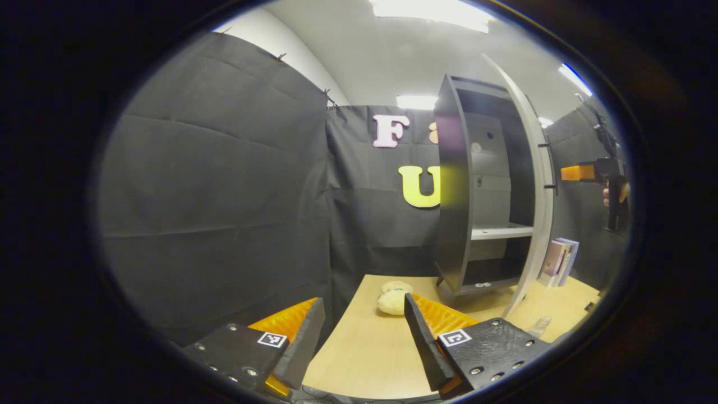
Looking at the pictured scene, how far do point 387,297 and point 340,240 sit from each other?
2.216ft

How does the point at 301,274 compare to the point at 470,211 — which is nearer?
the point at 470,211

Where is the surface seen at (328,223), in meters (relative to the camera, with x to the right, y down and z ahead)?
(-0.219, 0.136, 1.231)

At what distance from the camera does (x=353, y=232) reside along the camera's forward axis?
3.930 feet

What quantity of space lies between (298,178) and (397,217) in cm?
70.0

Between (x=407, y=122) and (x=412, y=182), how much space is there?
1.928 feet

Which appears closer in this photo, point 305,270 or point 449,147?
point 449,147

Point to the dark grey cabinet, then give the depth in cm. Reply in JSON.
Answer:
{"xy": [451, 196], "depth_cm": 63.7}

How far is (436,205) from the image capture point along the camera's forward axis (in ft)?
3.907

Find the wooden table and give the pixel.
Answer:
(364,353)

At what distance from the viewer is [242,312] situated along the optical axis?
0.540 m

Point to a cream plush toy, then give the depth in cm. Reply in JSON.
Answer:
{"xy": [392, 300], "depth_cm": 55.1}

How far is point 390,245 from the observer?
117.0 cm

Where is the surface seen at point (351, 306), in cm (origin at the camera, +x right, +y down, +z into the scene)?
(-3.4, 46.5, 63.0)

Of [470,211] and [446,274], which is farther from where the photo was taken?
[446,274]

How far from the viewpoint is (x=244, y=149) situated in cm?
63.7

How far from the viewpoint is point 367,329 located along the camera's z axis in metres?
0.471

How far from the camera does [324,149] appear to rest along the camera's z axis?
4.156ft

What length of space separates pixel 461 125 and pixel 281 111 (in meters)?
0.924

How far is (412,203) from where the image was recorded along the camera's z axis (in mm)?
1207
